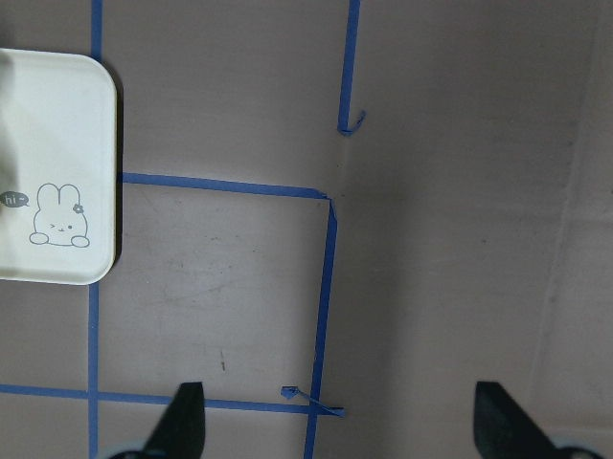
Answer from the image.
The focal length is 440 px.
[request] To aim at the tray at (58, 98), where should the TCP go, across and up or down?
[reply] Correction is 0.255 metres to the left and 0.155 metres up.
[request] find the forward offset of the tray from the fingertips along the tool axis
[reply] That'd be 0.282 metres.
